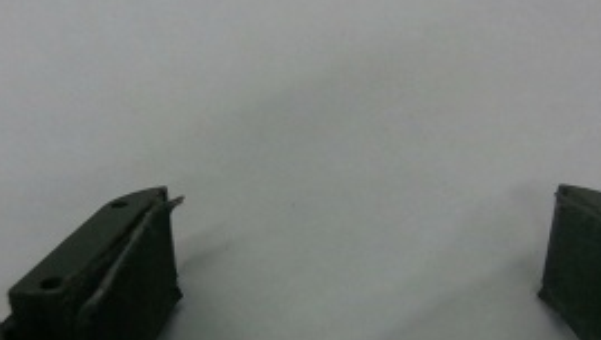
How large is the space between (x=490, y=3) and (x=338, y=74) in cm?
5.4

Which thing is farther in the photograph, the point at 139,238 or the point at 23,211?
the point at 23,211

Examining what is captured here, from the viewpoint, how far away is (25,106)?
128mm

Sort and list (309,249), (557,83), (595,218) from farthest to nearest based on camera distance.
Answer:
(557,83), (309,249), (595,218)

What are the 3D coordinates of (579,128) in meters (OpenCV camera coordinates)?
(0.071, -0.011, 0.120)

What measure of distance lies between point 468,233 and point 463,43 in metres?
0.06

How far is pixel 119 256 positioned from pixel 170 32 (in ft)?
0.28

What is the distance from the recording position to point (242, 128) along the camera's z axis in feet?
0.40

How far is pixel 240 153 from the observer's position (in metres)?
0.12

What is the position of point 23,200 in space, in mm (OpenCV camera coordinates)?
(-65, 7, 115)

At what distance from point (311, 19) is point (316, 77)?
0.072ft

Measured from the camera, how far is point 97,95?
0.13 metres

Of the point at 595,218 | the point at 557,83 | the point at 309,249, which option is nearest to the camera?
the point at 595,218

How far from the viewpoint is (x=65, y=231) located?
0.11m

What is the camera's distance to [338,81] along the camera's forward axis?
13.0 cm

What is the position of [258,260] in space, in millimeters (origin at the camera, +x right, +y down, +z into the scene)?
(-9, 20, 106)

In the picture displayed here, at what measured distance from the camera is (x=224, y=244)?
10.8 cm

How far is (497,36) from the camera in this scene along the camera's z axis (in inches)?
5.35

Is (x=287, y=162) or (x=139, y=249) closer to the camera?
(x=139, y=249)

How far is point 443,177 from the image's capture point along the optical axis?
11.5 centimetres

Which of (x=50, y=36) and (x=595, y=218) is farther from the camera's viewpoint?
(x=50, y=36)

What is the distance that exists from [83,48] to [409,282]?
10.8 centimetres

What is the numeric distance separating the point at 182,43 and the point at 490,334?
10.8cm
